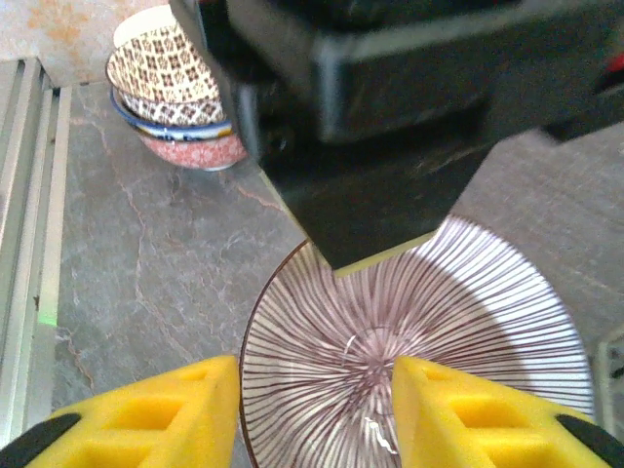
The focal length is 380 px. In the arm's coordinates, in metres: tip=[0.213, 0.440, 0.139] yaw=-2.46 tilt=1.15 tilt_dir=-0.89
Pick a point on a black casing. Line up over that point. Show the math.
Black casing: at (390, 126)
Spot straight below the gripper: (317, 374)
Gap right in the image ≈ 0.008 m
Gap up in the image ≈ 0.005 m
Image right, in the arm's axes = (cos(yaw), sin(yaw)) = (cos(-2.46), sin(-2.46)) = (-0.777, -0.630)
Image up, in the arm's axes = (-sin(yaw), cos(yaw)) = (0.630, -0.777)
Move = gap right · image right + gap up · image up = 0.008 · (-0.777, -0.630) + 0.005 · (0.630, -0.777) = (-0.003, -0.009) m
Goal = tip + move = (0.213, 0.440) + (-0.003, -0.009) = (0.210, 0.431) m
Distance to move = √((-0.003)² + (-0.009)²) = 0.009 m
Lined up before moving (within 0.02 m)? 0.009 < 0.02, so yes
